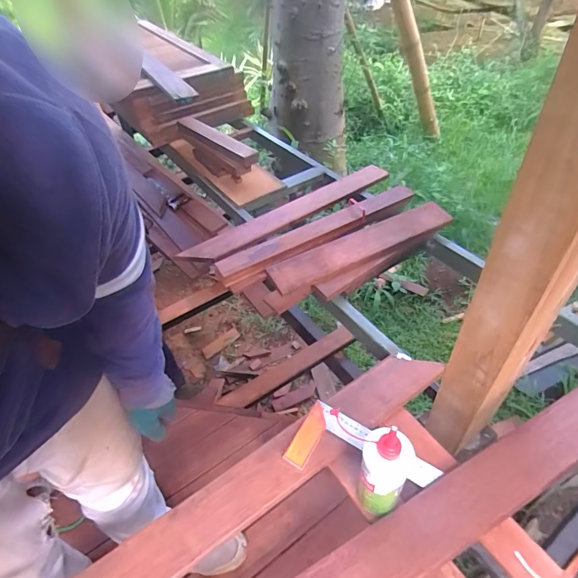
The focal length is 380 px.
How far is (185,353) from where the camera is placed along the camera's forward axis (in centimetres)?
208.4

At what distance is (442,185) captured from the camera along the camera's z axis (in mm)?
2572

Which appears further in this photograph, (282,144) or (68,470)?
(282,144)

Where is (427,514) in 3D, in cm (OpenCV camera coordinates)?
(20.5, 33.5, 56.6)

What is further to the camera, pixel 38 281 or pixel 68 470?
pixel 68 470

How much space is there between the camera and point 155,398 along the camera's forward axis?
593 millimetres

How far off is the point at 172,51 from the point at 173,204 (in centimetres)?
72.9

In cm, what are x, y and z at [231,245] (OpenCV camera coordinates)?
(-15.8, -11.9, 104.6)

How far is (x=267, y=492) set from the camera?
0.624 metres

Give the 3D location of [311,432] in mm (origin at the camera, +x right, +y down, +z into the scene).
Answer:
(40, 251, 664)

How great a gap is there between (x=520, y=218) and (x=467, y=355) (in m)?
0.286

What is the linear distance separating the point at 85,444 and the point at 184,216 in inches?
48.39

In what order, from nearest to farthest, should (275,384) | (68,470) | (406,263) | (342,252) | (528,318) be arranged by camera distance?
(528,318)
(68,470)
(342,252)
(275,384)
(406,263)

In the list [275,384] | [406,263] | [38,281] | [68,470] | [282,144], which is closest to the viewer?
[38,281]

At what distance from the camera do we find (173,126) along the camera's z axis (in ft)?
4.681

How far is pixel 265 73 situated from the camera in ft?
8.472

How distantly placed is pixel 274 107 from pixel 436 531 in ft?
7.303

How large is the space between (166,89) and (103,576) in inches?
52.46

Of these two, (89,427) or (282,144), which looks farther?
(282,144)

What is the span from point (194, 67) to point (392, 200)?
1.046 meters

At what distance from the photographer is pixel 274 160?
2351 mm

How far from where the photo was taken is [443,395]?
780mm

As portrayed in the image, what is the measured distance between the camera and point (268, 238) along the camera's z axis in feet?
3.447
